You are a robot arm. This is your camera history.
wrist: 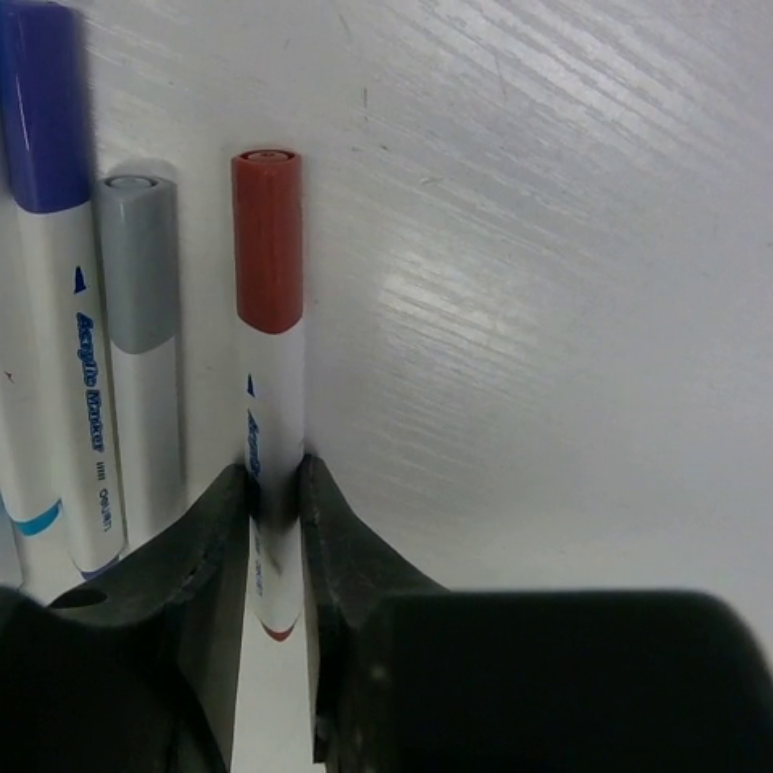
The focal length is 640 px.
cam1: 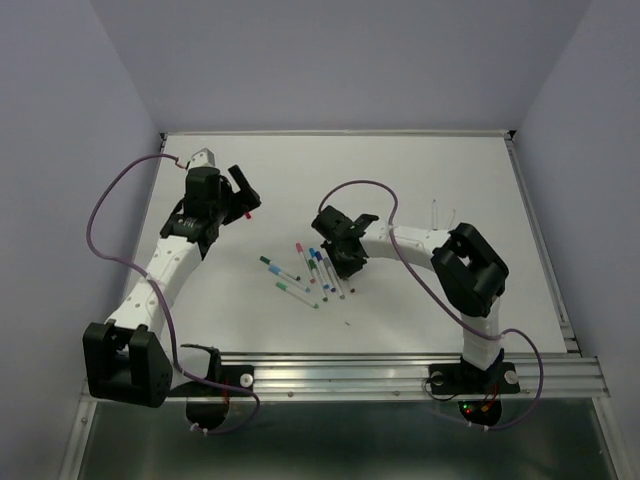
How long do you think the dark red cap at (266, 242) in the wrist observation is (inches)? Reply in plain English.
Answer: 1.3 inches, roughly.
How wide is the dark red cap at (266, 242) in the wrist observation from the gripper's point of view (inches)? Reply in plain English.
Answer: 0.5 inches
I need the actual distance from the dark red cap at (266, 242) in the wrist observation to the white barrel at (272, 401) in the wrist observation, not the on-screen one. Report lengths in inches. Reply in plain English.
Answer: About 1.3 inches, straight-line.
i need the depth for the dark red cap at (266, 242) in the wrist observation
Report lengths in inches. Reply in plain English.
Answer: 4.3 inches or so.
